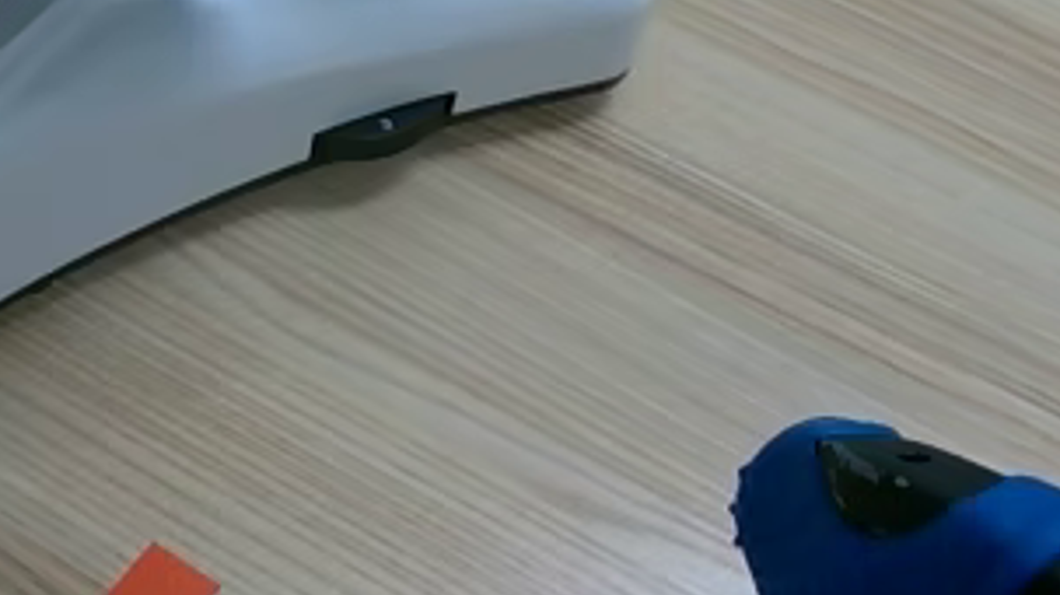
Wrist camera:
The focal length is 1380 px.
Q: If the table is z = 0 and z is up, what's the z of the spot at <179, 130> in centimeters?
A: 4.4 cm
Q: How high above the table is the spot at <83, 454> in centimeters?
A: 0.0 cm
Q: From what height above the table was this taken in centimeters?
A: 28.5 cm
